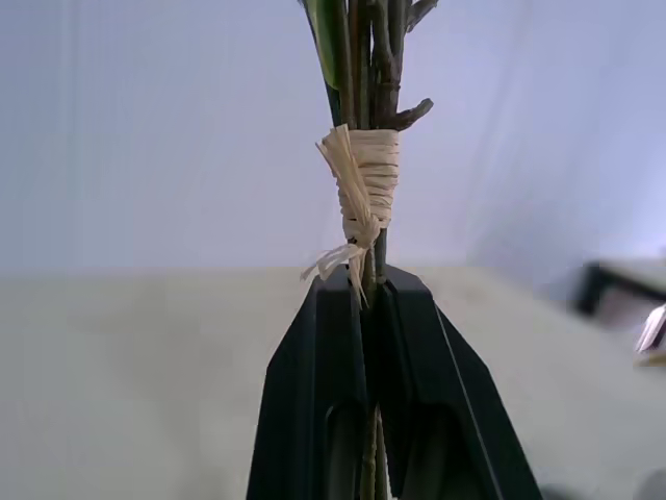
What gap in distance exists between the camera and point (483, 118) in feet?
2.72

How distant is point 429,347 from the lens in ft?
0.22

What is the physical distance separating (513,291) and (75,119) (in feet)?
2.68

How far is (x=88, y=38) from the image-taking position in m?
0.48

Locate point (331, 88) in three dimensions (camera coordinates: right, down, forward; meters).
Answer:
(0.000, -0.037, 0.092)

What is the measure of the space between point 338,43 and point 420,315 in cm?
5.9

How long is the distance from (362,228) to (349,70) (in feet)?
0.11

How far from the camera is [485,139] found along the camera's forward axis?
853mm

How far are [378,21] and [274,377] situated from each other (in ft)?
0.24

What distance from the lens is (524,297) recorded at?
2.758ft

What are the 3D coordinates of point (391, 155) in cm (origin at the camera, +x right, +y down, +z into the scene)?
(1.3, -2.1, 8.8)

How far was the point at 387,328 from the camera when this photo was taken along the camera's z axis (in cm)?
7.3

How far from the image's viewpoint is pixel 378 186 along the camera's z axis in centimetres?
8.9

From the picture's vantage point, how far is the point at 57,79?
1.594 ft

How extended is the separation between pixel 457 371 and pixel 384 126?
0.176 ft

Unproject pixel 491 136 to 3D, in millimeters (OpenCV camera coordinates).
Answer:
(334, -242, 859)

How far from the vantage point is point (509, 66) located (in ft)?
2.65
